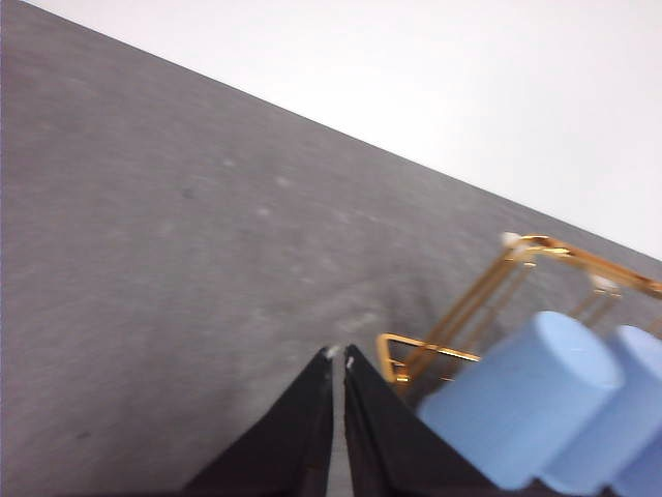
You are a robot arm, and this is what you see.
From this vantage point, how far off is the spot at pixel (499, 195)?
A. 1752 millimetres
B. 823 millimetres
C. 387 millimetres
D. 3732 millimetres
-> B.
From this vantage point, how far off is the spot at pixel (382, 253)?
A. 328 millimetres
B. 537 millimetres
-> B.
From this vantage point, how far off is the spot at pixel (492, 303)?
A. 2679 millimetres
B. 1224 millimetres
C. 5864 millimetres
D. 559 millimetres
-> D.
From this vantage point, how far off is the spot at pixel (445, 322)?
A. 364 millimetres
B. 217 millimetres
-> A.
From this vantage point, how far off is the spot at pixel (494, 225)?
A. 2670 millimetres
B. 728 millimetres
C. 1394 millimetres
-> B.
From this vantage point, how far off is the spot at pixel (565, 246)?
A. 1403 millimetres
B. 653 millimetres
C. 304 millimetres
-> C.
